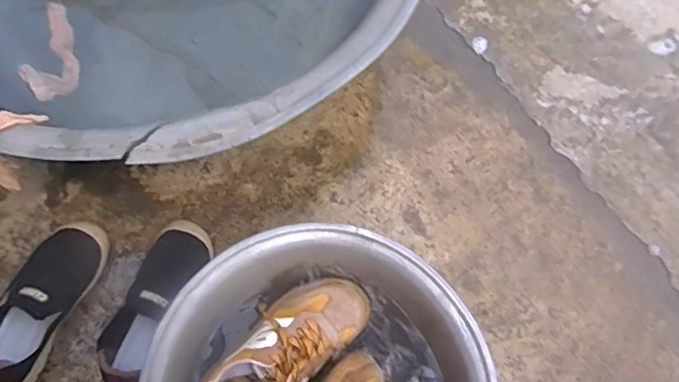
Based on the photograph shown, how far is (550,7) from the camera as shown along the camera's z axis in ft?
3.182

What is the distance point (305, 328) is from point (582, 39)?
70.5 cm

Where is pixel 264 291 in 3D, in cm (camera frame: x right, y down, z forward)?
(-10.2, 13.6, 69.4)

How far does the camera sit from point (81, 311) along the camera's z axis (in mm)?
722

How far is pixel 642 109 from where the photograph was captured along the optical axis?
3.007ft

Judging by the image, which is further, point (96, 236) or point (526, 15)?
point (526, 15)

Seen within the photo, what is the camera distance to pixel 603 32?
963 millimetres

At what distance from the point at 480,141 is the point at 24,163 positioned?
0.708 m

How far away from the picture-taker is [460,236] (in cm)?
81.0

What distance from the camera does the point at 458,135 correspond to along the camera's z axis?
2.867ft

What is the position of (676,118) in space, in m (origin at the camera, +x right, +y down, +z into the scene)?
(0.566, -0.118, 0.920)

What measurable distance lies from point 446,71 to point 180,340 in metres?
0.610

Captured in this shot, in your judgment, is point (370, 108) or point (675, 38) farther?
point (675, 38)

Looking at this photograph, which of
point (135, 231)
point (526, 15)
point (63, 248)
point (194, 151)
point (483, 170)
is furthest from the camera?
point (526, 15)

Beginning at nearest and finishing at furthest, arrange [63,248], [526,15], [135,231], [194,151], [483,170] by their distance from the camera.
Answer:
1. [194,151]
2. [63,248]
3. [135,231]
4. [483,170]
5. [526,15]

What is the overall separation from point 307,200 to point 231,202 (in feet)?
0.386

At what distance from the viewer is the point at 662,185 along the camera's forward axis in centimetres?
86.8

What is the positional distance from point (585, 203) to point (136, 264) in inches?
27.56

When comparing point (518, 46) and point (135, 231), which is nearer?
point (135, 231)

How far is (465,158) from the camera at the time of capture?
861 millimetres

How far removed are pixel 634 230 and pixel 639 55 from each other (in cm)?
32.2

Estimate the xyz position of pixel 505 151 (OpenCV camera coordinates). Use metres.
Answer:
(0.268, -0.061, 0.871)

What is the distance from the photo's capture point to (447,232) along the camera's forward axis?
810 mm
